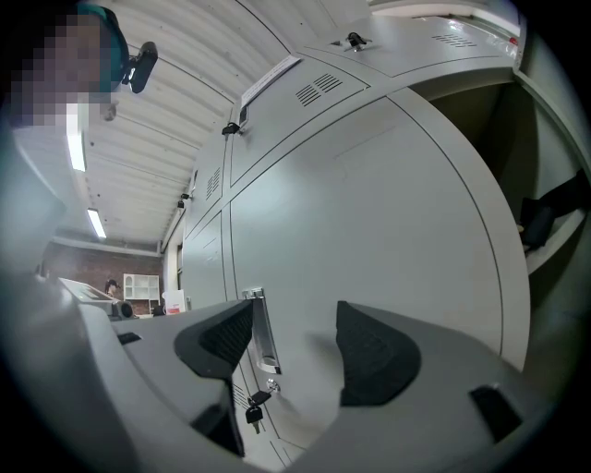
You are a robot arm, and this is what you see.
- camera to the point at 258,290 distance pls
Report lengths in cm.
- 15.1 cm
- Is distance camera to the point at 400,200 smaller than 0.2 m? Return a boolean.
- true
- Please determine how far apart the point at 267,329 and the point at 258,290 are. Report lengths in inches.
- 1.7 in
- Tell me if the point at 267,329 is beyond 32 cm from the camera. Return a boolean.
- false
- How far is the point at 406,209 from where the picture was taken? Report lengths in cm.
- 8.4 cm
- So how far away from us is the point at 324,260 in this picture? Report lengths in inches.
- 4.5 in
